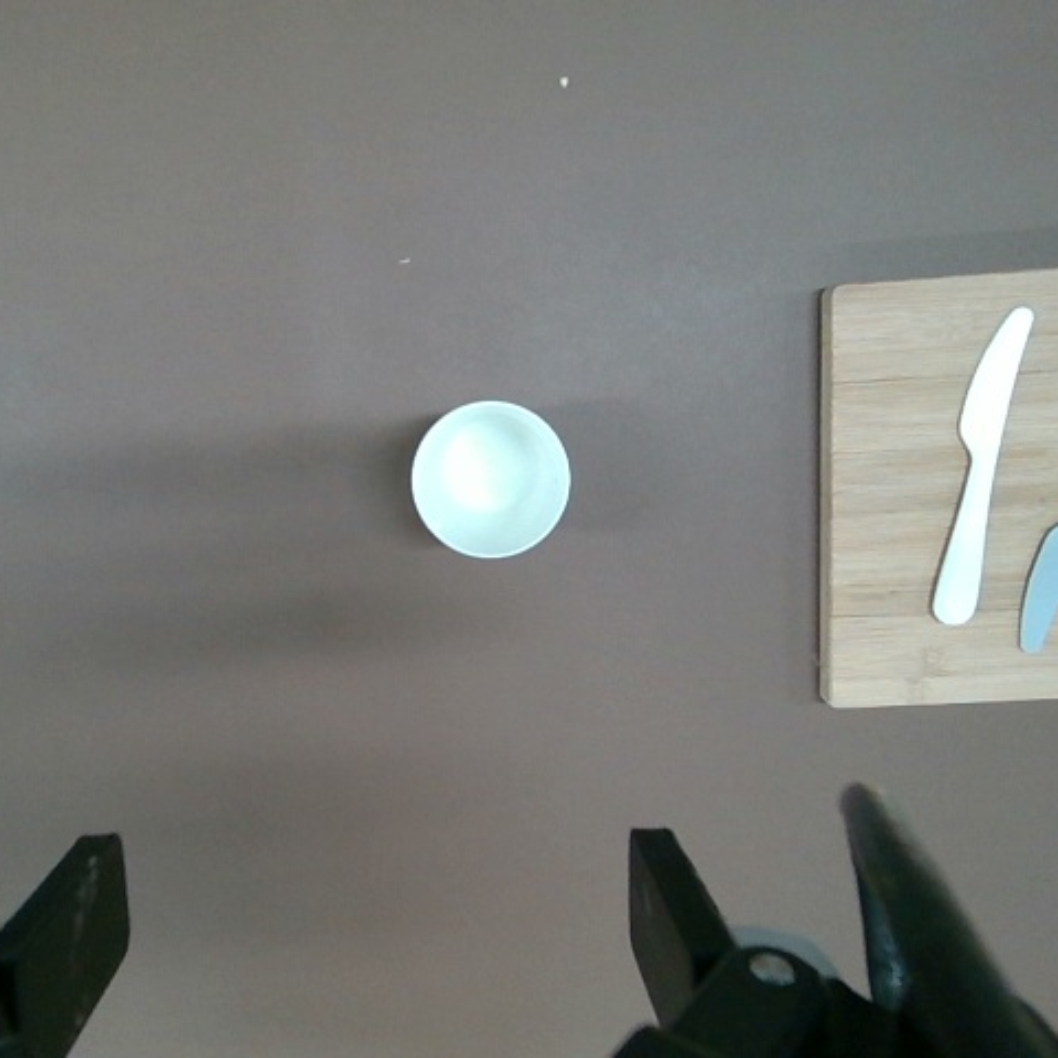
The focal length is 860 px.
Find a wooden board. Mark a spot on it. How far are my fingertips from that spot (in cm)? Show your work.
Where the fingertips would meet: at (376, 843), depth ≈ 16.4 cm
Wooden board: at (904, 342), depth ≈ 45.3 cm
Forward = object depth - fingertip depth = 45.3 - 16.4 = 28.9 cm
Right of the fingertips ≈ 26.4 cm
Down from the fingertips ≈ -16.1 cm
Straight-line distance = √(forward² + right² + down²) = √(28.9² + 26.4² + (-16.1)²) = 42.3 cm
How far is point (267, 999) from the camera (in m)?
0.551
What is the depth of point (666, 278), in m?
0.469
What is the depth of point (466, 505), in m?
0.454
